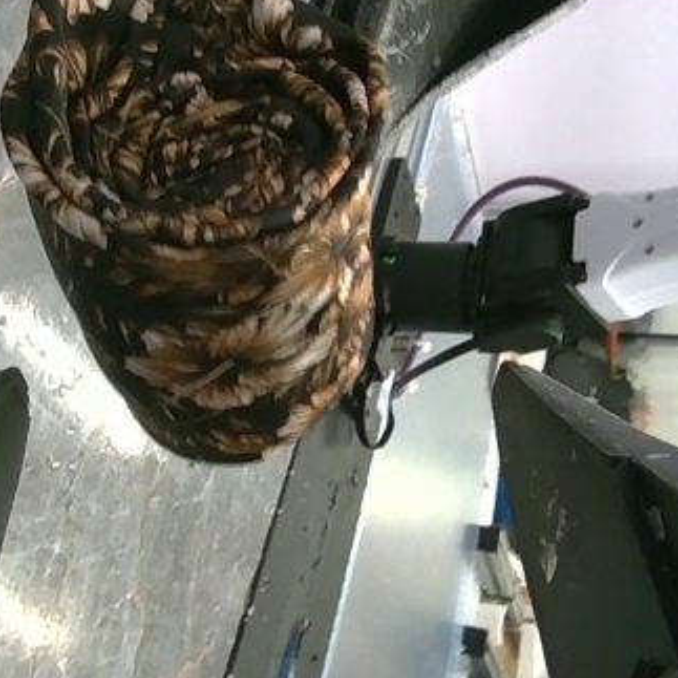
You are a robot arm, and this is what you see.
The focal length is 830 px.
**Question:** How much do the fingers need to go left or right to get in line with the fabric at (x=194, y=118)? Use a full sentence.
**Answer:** Laterally, the fabric at (x=194, y=118) lies away from the gripper tips by 1.0 cm left.

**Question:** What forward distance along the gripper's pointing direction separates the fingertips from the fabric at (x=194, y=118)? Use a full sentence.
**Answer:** Projected onto the approach axis, the distance from the fingertips to the fabric at (x=194, y=118) comes to 2.6 cm.

